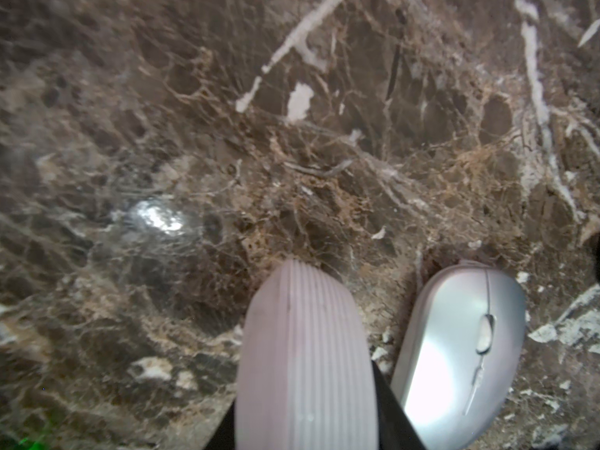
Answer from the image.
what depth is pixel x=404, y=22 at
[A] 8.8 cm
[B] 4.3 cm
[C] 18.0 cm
[A]
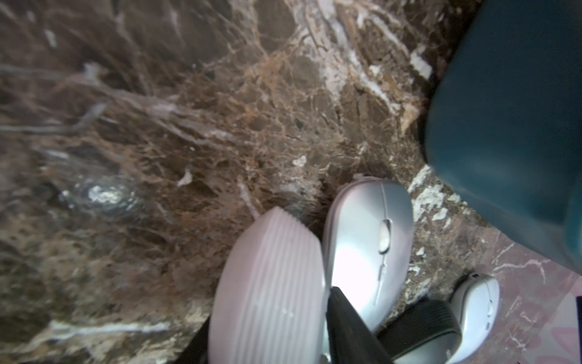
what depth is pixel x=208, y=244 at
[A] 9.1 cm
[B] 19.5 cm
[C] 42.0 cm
[A]
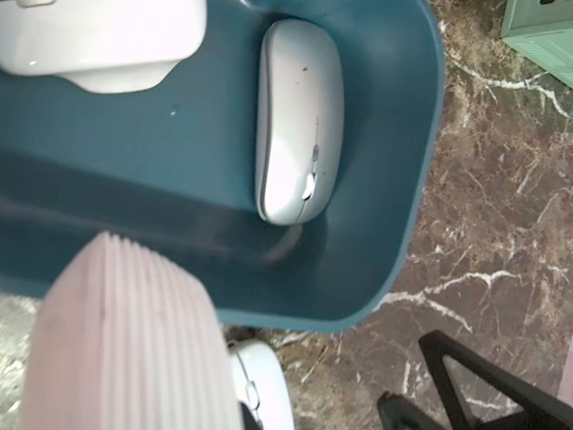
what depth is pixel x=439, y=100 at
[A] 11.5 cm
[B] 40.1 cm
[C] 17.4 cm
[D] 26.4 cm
[D]
